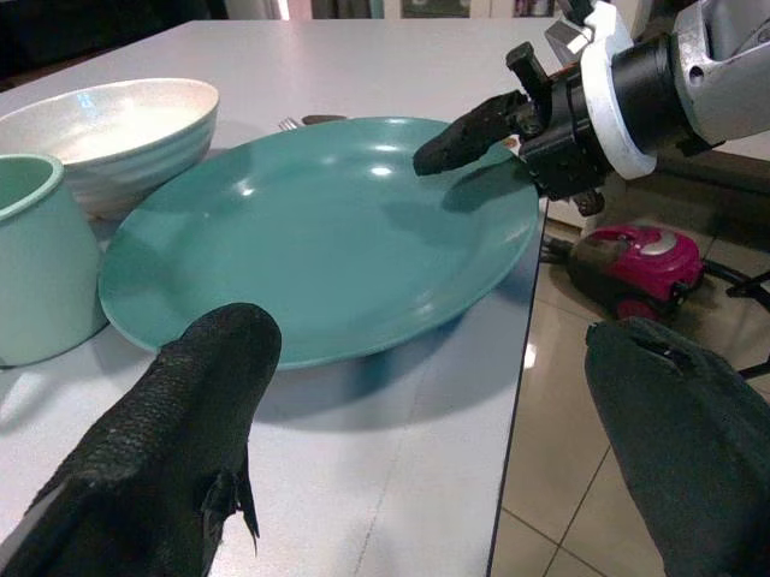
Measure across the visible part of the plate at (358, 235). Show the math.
True size ≈ 22.5 cm
Endpoints: (100, 288), (536, 200)
Size in pixels = sqrt((536 - 100)^2 + (288 - 200)^2) = 445 px
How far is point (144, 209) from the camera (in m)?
0.29
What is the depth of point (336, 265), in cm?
27.5
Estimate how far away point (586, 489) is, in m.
0.82
